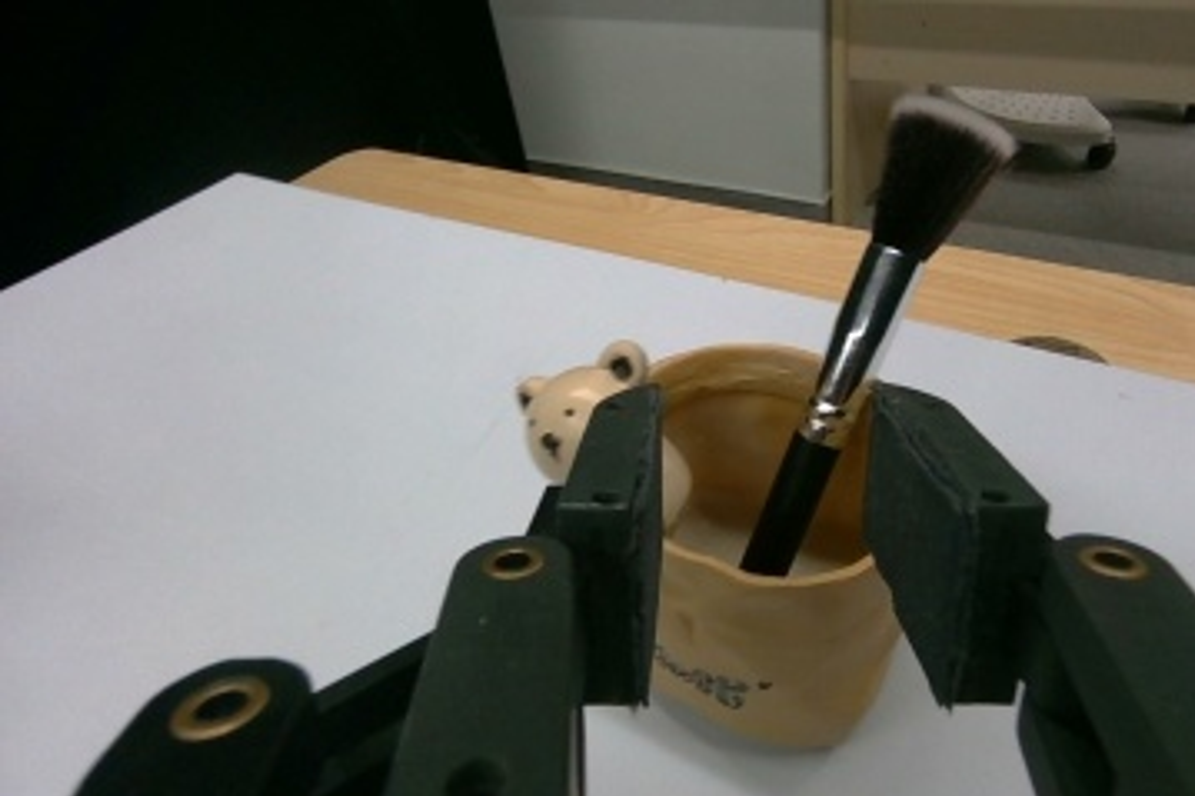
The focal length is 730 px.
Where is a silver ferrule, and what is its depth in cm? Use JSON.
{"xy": [880, 291], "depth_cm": 15.5}
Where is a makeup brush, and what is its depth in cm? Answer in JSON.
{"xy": [947, 144], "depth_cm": 14.6}
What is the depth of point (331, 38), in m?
1.120
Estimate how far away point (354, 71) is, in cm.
116.8
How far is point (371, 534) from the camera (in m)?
0.253
